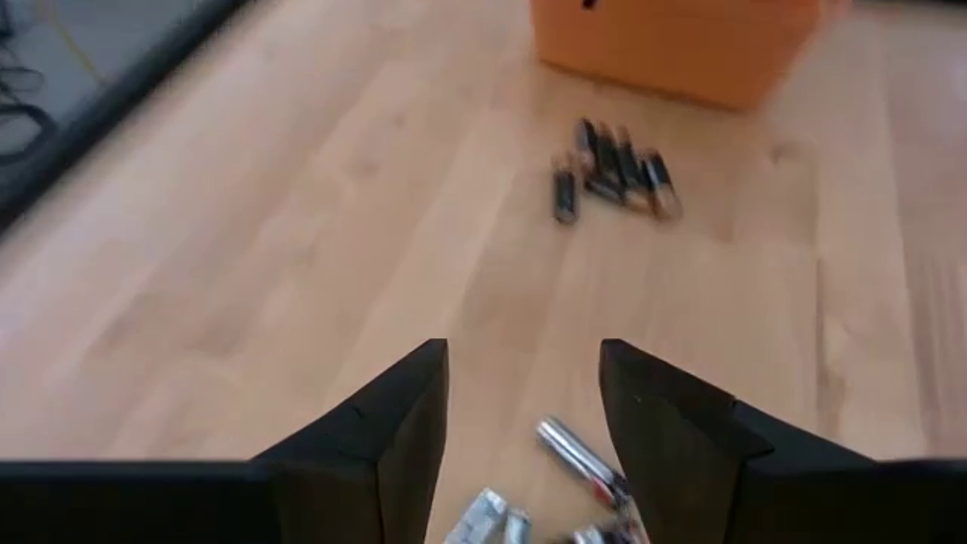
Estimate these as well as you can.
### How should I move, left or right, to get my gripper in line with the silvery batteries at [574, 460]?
right

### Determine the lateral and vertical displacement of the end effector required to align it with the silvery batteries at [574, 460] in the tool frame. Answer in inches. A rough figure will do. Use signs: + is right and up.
[1, -4]

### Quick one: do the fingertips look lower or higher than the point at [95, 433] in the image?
higher

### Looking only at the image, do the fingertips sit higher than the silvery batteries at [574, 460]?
yes

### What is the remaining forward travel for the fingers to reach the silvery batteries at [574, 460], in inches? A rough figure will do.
3

